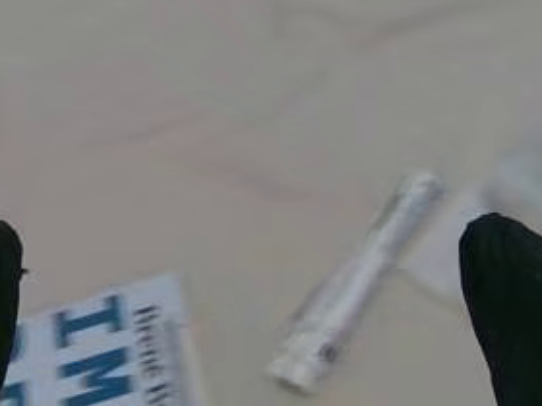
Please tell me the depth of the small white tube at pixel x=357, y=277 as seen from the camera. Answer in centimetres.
About 42.0 centimetres
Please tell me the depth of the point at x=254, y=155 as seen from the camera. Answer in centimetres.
About 47.5 centimetres
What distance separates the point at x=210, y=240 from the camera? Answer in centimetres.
About 44.7 centimetres
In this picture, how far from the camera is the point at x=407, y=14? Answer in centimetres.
About 51.5 centimetres
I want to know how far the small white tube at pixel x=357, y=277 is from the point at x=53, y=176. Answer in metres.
About 0.200 metres
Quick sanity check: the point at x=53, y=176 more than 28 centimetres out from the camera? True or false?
True
